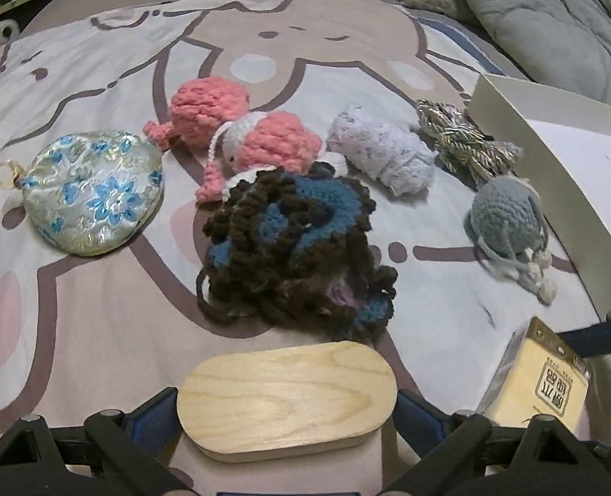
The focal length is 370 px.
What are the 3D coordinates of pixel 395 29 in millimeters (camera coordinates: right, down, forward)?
(125, -309, 435)

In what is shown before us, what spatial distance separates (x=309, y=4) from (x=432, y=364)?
51.4 cm

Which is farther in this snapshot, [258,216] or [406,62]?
[406,62]

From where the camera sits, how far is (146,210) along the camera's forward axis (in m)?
0.20

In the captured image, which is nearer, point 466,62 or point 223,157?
point 223,157

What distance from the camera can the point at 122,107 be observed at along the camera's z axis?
277 mm

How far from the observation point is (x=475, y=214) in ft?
0.74

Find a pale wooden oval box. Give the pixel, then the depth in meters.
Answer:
(289, 409), 0.129 meters

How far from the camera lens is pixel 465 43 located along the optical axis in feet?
1.53

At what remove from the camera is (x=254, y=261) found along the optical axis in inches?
5.83

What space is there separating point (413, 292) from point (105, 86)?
13.07 inches

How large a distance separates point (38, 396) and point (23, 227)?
0.12 meters

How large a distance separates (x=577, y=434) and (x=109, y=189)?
31.0cm

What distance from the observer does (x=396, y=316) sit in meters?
0.19

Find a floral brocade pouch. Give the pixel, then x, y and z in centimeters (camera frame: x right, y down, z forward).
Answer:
(92, 193), at (-11.8, -3.5, 18.1)

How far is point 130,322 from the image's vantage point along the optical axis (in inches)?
6.42

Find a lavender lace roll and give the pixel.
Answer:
[379, 154]

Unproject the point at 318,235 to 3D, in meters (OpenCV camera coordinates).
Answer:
(0.005, -0.005, 0.147)

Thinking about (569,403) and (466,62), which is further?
(466,62)

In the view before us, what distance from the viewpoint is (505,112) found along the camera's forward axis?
0.28 metres

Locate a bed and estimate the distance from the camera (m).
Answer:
(43,323), 0.153 m

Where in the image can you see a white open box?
[593,181]
